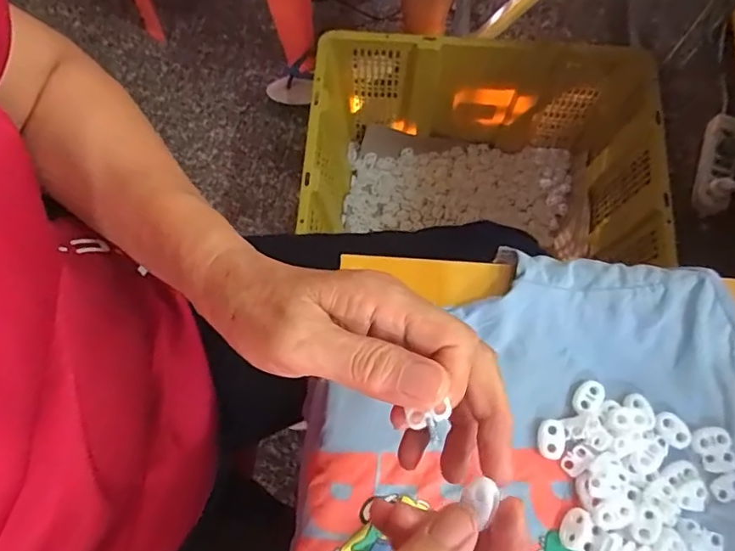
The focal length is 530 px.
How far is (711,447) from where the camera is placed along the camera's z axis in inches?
11.96

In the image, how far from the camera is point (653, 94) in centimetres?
76.4

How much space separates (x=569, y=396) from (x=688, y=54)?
0.97m

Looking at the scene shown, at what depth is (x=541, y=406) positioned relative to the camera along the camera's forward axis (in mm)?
318

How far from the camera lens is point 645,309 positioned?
33.1 centimetres

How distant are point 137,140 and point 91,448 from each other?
175 millimetres

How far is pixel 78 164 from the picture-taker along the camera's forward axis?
0.30 meters

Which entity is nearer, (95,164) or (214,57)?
(95,164)

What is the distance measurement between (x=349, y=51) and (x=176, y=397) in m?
0.58

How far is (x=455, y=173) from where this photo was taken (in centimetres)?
92.6

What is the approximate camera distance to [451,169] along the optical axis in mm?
925

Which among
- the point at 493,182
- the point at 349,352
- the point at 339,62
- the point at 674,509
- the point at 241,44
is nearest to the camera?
the point at 349,352

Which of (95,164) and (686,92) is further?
(686,92)

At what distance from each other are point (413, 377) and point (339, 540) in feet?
0.48

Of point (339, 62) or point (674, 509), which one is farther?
point (339, 62)

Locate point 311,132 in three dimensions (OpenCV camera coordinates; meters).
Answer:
(-0.072, -0.185, 0.688)

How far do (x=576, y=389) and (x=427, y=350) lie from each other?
15.2cm

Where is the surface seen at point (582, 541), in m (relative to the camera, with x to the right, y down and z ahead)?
(0.121, 0.149, 0.290)

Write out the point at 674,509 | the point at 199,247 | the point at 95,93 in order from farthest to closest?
the point at 95,93 > the point at 674,509 > the point at 199,247

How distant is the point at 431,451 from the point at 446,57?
62.7 cm

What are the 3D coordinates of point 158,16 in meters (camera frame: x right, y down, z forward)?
(-0.398, -0.493, 1.028)

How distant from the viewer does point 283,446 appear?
0.82m

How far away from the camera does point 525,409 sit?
31.7cm
